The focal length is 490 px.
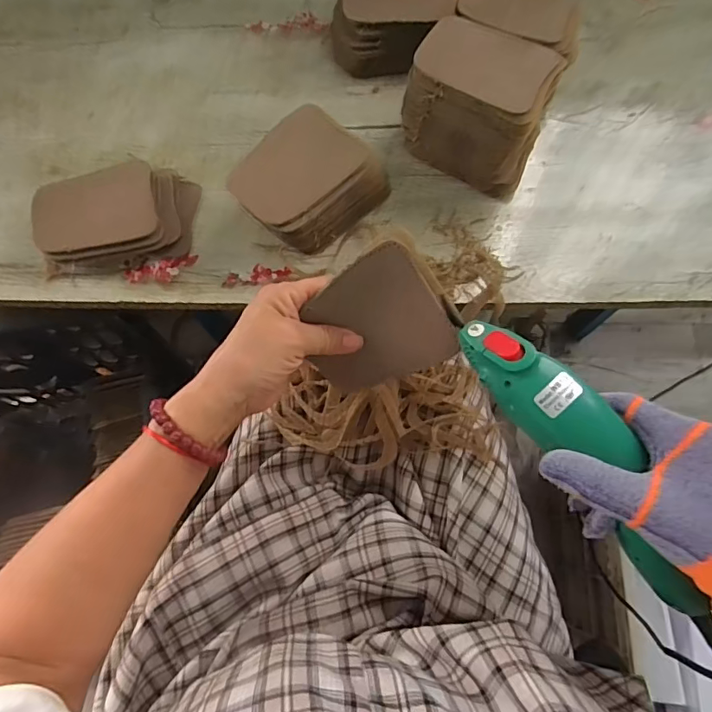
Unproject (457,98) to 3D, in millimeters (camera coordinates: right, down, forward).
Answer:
(91, -232, 439)

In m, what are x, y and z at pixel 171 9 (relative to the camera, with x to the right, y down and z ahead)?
(-0.234, -0.439, 0.618)

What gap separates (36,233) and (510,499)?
0.512 m

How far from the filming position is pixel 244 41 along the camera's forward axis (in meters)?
0.597

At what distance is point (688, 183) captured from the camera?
1.701ft

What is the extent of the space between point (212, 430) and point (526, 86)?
0.389m

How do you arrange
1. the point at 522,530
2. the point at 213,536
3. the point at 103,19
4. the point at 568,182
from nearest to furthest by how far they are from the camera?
the point at 213,536 → the point at 522,530 → the point at 568,182 → the point at 103,19

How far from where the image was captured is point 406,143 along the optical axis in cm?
53.5

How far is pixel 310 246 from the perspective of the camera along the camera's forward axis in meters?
0.466

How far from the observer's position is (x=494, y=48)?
444mm

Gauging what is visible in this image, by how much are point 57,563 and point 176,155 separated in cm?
43.1

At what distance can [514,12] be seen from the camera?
0.530 metres

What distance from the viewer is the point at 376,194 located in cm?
49.2

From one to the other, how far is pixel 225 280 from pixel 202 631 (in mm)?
305

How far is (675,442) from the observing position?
0.833 feet

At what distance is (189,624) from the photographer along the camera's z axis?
0.383m

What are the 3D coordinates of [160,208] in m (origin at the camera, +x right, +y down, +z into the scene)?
(-0.192, -0.144, 0.479)

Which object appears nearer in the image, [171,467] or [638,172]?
[171,467]

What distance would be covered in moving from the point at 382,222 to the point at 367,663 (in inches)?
15.32

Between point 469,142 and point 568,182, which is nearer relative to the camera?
point 469,142

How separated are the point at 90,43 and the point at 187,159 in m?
0.222

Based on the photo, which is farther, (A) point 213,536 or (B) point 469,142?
(B) point 469,142

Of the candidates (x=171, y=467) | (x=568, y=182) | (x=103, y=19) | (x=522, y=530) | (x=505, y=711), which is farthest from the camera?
(x=103, y=19)
